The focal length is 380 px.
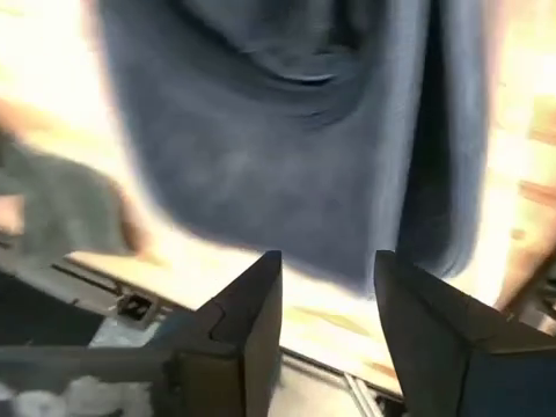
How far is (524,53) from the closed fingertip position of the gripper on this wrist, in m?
0.215

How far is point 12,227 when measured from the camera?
2.105 feet

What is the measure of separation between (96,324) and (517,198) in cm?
306.8

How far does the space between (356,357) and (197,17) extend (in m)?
0.426

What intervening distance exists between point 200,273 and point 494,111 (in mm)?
392

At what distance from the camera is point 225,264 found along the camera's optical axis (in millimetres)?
476

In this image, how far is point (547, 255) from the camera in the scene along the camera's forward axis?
11.74 inches

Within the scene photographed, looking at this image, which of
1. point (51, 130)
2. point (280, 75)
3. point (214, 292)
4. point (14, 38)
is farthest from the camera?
point (214, 292)

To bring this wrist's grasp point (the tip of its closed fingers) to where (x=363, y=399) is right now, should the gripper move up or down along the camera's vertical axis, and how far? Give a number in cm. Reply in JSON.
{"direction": "down", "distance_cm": 23.8}

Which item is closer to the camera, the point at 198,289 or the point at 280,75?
the point at 280,75

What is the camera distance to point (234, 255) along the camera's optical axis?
0.459 metres

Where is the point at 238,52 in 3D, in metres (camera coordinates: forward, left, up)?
(0.296, 0.031, 0.122)

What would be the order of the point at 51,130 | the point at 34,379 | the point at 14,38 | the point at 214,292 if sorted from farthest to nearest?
the point at 214,292 > the point at 51,130 > the point at 14,38 > the point at 34,379

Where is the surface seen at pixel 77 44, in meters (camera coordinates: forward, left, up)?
(0.361, 0.187, 0.153)

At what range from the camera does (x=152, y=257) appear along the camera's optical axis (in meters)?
0.531

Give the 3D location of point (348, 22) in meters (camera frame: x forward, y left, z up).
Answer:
(0.250, -0.047, 0.125)

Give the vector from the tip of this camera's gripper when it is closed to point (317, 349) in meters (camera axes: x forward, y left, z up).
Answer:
(0.402, -0.038, -0.173)

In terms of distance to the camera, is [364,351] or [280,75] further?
[364,351]

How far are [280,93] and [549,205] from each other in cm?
22.5

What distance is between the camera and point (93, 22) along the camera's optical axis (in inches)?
13.25

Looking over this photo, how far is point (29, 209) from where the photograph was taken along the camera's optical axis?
474 millimetres

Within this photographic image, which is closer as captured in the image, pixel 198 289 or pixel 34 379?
pixel 34 379

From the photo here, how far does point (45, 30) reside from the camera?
366mm

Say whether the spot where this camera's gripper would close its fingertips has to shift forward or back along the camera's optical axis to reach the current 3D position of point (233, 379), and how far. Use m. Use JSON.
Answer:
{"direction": "back", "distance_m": 0.054}

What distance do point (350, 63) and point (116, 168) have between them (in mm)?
306

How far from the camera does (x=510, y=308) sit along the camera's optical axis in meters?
0.338

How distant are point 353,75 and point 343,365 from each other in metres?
0.395
